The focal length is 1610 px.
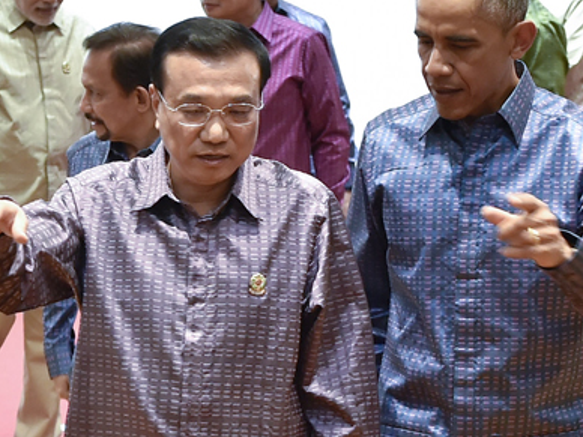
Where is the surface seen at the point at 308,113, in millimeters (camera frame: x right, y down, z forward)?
(48, -290, 4478)

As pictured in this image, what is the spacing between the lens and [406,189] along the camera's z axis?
7.84ft

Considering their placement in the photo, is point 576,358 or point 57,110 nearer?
point 576,358

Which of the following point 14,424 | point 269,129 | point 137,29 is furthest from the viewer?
point 14,424

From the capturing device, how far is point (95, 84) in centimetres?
316

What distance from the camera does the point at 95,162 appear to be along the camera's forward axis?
3240 mm

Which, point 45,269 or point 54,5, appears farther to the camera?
point 54,5

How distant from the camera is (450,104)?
7.73 feet

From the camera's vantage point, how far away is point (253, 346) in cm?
217

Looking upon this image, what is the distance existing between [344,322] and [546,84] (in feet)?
8.77

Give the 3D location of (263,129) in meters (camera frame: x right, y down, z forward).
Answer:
(-0.08, -0.24, 4.43)

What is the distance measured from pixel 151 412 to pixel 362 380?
30 cm

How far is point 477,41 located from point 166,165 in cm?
48

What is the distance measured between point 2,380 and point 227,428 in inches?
158

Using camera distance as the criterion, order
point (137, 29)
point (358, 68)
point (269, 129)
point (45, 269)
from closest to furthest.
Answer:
point (45, 269), point (137, 29), point (269, 129), point (358, 68)

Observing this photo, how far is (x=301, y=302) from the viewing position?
7.21ft

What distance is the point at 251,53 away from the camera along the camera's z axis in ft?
7.33

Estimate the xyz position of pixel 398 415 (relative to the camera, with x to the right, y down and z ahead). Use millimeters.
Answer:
(158, 290, 2368)

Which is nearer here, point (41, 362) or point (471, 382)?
point (471, 382)

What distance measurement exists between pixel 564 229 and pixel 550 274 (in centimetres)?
16

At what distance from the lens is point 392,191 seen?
2404 millimetres

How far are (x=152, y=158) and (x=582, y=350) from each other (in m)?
0.69

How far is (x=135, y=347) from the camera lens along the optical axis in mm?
2178
